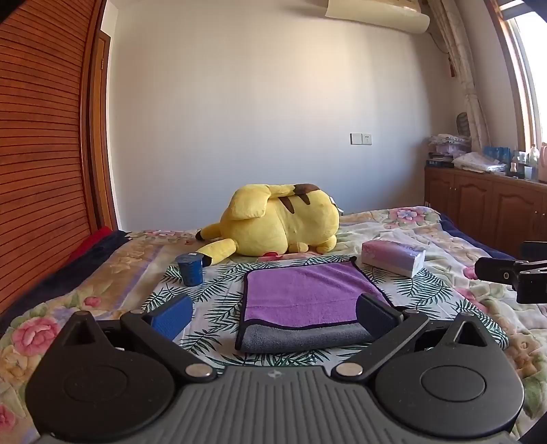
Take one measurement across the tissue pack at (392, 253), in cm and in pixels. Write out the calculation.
Physical span ~ 7.5 cm
Endpoints: (388, 271), (396, 241)
Span in the image = sqrt((396 - 388)**2 + (271 - 241)**2) = 31 px
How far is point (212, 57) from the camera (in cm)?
148.1
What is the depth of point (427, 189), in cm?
178.9
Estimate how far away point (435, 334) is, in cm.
7.4
